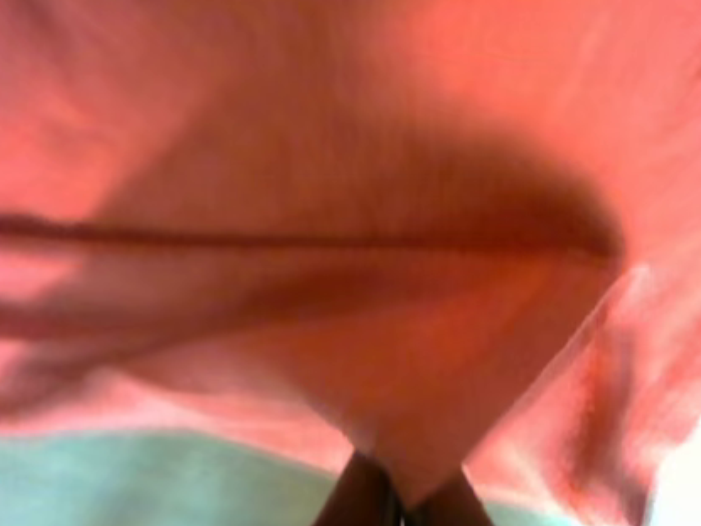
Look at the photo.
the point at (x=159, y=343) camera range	148mm
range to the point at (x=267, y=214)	123mm
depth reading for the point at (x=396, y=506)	72mm
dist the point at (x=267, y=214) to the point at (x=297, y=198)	9mm
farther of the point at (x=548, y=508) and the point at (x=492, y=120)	the point at (x=548, y=508)
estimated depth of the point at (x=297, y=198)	119mm
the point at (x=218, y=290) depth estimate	136mm
